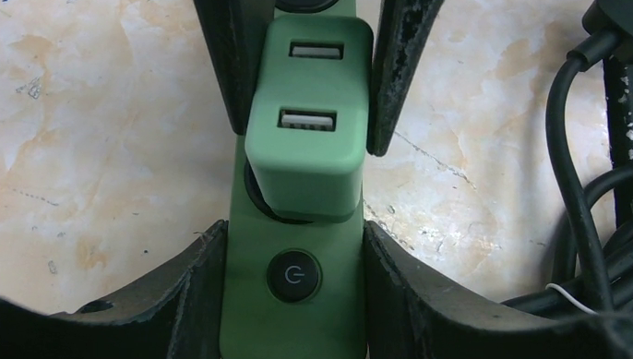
As for the green power strip @ (292,341) and pixel (187,235), the farther away is pixel (187,235).
Pixel (554,250) sits 16.6 centimeters from the camera.
Taking pixel (345,256) as the reference, pixel (185,94) is farther away by 5.5 centimeters.
Pixel (518,9) is at a depth of 21.3 centimeters.
The camera sees pixel (337,238) at a depth of 12.9 centimeters.
